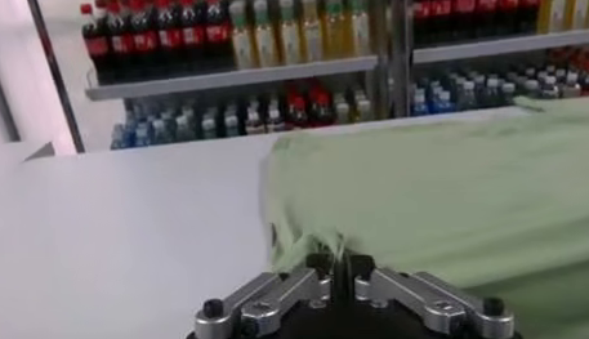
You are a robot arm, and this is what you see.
How far is the spot at (508, 119) away from the spot at (346, 47), in m? No need to be exact. Leave out the unit. 0.9
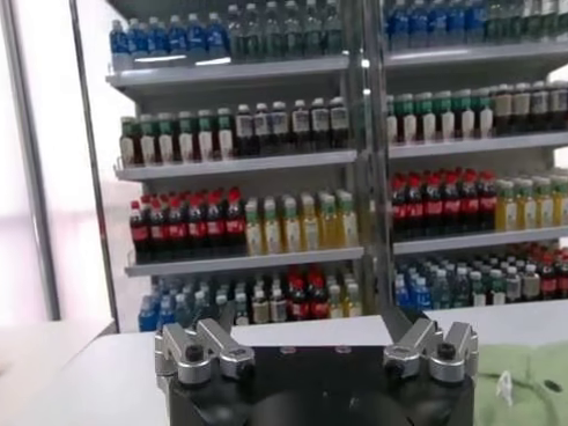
How far is the spot at (264, 32) away from the spot at (417, 182), in m? No need to be exact. Leave out the unit. 0.8
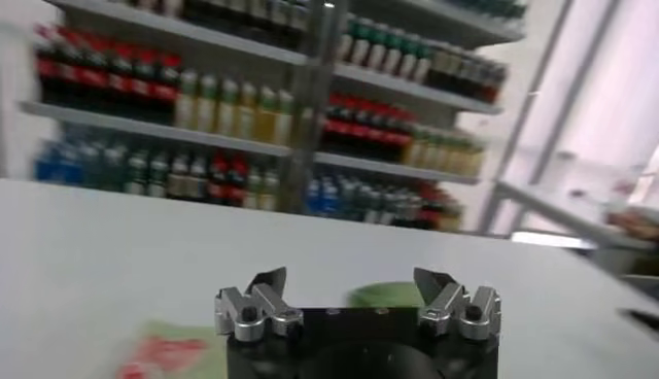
How far is the spot at (187, 344) away from the spot at (146, 43), in m? No need to be exact. Leave out the unit. 1.4
